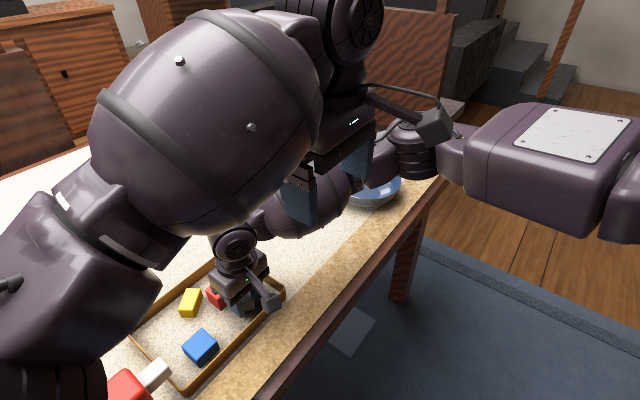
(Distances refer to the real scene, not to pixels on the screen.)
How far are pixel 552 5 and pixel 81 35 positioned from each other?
4.30 metres

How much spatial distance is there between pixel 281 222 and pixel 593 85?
438.0cm

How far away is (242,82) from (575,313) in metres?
1.78

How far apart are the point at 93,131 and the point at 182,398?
0.50 m

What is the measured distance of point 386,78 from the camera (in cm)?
156.7

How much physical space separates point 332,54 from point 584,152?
0.33m

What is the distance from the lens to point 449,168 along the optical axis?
515 millimetres

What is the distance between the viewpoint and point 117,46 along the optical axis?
2749mm

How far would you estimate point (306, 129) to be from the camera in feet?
0.74

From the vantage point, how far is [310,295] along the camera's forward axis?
668 millimetres

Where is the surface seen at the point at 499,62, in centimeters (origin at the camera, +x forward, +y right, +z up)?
(309.3, 165.3, 126.6)

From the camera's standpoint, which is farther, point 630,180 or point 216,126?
point 630,180

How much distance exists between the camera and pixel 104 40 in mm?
2661

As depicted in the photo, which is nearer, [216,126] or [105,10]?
[216,126]

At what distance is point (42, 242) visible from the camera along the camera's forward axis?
0.18 m

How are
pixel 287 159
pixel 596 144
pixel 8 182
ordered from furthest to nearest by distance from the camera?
pixel 8 182, pixel 596 144, pixel 287 159

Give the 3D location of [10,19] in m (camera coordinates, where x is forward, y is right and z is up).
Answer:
(2.222, -2.047, 1.194)

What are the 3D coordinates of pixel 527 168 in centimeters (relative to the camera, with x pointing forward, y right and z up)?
(41.0, 25.3, 3.8)

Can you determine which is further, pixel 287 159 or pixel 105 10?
pixel 105 10

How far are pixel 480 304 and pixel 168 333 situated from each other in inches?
52.28

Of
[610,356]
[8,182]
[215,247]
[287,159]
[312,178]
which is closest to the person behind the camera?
[287,159]

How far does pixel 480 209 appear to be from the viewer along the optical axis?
79.35 inches

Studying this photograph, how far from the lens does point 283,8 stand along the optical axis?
259mm
